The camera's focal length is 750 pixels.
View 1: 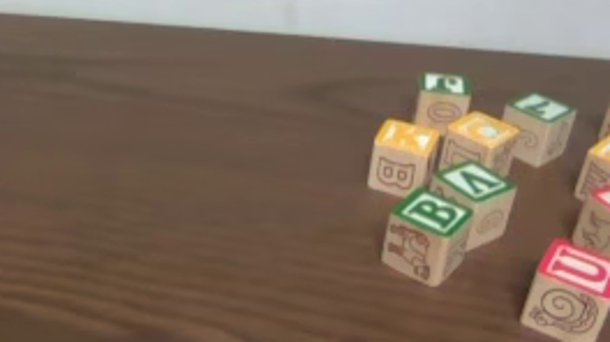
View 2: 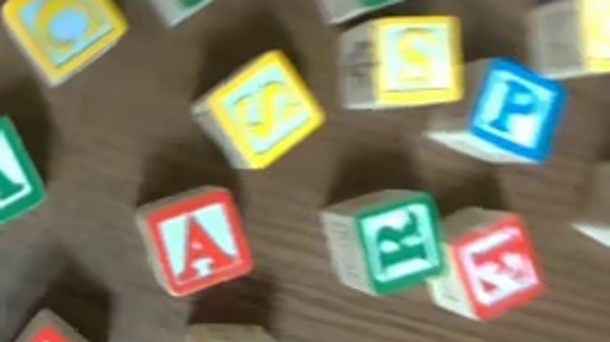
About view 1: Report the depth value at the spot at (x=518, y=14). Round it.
61 cm

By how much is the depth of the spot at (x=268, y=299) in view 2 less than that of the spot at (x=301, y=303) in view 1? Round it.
7 cm

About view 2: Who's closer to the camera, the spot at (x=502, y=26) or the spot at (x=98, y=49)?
the spot at (x=98, y=49)

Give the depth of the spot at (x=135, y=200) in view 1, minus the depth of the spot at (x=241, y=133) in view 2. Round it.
16 cm

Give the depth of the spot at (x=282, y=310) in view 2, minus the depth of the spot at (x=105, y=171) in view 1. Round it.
-14 cm

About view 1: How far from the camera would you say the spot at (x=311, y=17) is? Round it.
62 cm

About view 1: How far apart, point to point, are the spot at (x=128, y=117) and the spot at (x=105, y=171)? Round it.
7 cm

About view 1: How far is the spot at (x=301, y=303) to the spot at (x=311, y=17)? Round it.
32 cm

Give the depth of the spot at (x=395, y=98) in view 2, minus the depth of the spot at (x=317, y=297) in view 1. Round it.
-9 cm

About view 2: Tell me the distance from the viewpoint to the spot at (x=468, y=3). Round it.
31 cm

